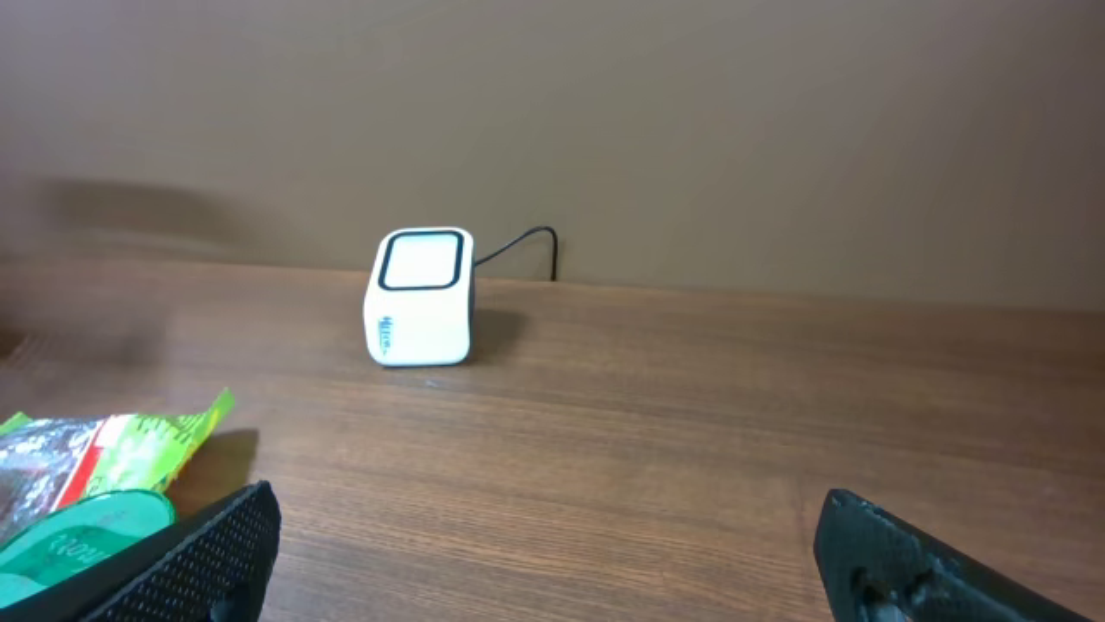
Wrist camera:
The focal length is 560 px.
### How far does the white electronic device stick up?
It's 86 millimetres tall.

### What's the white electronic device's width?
About 91 millimetres, judging by the image.

